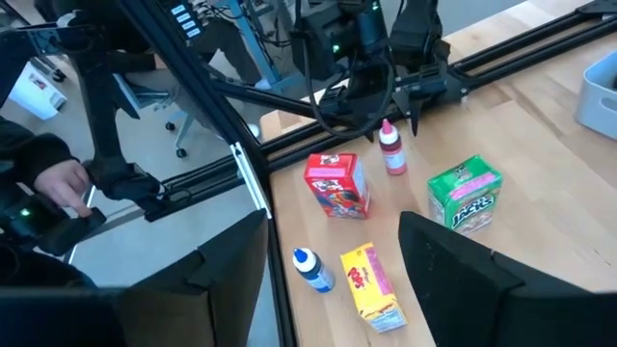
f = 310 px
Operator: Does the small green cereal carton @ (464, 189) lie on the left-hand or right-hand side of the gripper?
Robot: Right.
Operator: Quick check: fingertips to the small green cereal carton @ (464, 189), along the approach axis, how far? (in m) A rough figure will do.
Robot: ~0.23 m.
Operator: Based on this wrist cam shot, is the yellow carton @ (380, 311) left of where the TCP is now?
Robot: No.
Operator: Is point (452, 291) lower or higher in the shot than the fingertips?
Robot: Lower.
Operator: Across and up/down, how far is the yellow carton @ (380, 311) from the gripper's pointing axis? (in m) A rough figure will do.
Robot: 0.07 m right, 0.20 m down.
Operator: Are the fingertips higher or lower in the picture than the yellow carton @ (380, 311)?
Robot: Higher.
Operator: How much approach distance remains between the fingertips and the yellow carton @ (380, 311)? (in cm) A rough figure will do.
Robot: ~16 cm.
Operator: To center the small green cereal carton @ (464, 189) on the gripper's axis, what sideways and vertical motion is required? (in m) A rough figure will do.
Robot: 0.17 m right, 0.09 m down.
